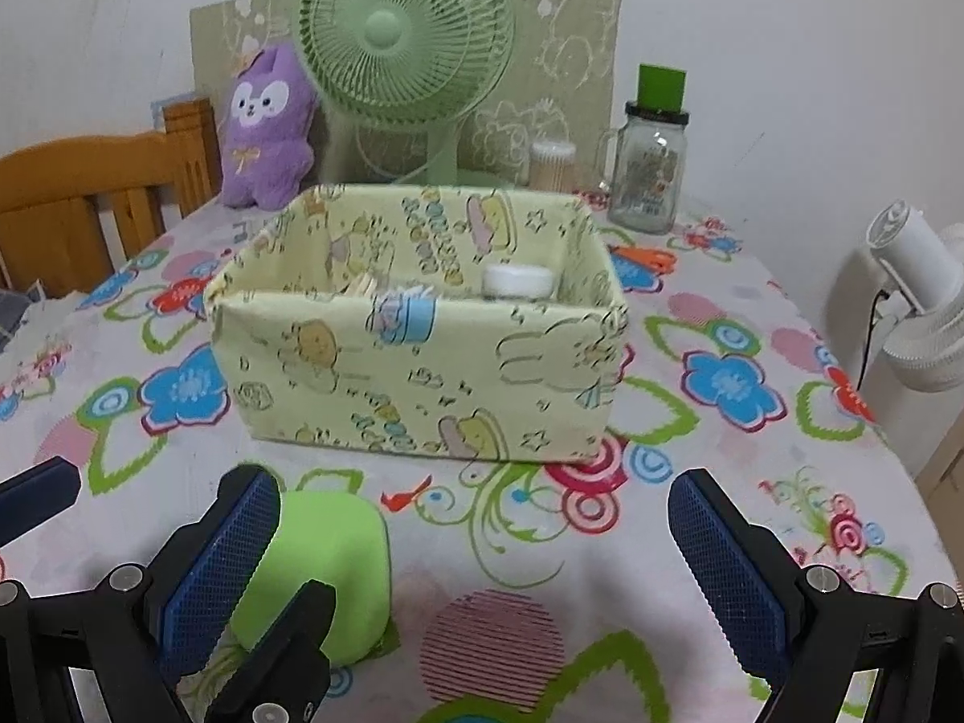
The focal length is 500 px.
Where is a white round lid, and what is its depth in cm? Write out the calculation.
Position in the image: (517, 281)
Edge pixels: (482, 280), (556, 283)
Size in pixels = sqrt((556 - 482)^2 + (283 - 280)^2) = 74 px
Physical size ≈ 4.6 cm
Depth = focal length * physical size / size in pixels = 500 * 4.6 / 74 = 31.1 cm
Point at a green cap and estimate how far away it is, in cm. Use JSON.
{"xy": [661, 89], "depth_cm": 44.3}
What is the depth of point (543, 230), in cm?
33.3
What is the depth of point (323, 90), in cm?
43.9
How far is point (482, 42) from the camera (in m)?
0.373
